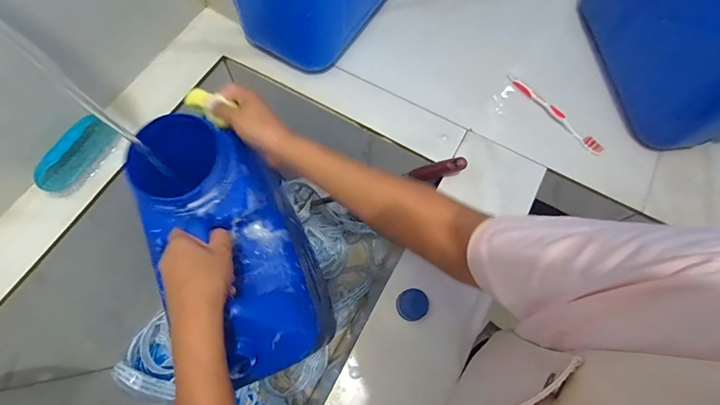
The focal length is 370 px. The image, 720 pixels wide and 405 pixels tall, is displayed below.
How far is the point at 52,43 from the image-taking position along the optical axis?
1.437 feet

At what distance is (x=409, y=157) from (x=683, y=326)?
422mm

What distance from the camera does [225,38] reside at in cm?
62.2

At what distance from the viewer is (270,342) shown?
392mm

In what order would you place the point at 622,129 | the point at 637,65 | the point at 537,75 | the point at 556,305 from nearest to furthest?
the point at 556,305 → the point at 622,129 → the point at 537,75 → the point at 637,65

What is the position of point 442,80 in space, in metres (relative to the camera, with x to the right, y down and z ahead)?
(0.160, -0.238, 0.723)

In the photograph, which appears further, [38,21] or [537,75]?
[537,75]

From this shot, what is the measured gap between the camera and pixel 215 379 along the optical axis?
0.302 metres

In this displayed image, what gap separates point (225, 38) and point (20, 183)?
0.361 meters

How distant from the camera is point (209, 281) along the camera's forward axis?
0.347 metres

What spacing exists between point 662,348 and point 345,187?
29.3cm

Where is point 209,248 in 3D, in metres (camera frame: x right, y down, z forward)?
(-0.151, 0.046, 0.374)

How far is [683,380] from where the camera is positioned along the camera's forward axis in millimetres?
166

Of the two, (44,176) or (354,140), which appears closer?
(44,176)

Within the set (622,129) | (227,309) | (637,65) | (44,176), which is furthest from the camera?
(637,65)

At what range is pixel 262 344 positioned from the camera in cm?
38.7

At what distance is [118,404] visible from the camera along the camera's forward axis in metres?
0.636

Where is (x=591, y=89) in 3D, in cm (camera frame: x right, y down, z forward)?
(36.5, -17.8, 58.4)

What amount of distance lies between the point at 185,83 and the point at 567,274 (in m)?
0.566

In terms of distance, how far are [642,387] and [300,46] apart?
0.534 meters

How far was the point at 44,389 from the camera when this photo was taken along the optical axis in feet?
1.832

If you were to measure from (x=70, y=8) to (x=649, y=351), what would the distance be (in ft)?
2.022

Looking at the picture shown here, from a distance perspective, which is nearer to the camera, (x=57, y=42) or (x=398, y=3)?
(x=57, y=42)
